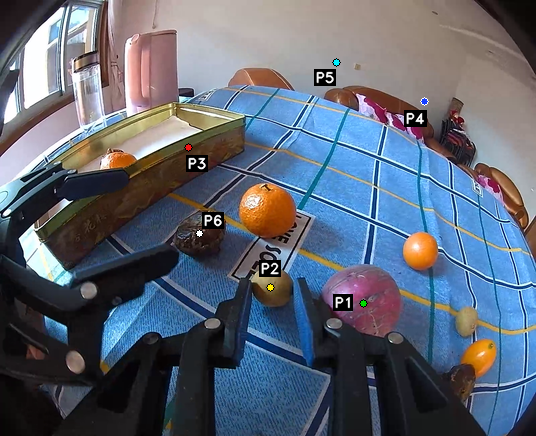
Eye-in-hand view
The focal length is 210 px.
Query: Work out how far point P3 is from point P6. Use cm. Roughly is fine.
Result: About 11 cm, straight-line.
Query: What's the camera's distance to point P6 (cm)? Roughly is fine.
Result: Estimated at 13 cm.
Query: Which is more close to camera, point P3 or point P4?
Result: point P3
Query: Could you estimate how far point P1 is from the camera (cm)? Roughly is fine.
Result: Looks like 9 cm.
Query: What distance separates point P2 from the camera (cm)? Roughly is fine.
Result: Depth: 12 cm.
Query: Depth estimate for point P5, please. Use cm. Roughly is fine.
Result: I'd say 184 cm.
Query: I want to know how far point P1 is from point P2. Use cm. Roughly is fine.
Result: That's roughly 5 cm.
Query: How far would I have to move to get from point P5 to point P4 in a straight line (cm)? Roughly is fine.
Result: Around 179 cm.
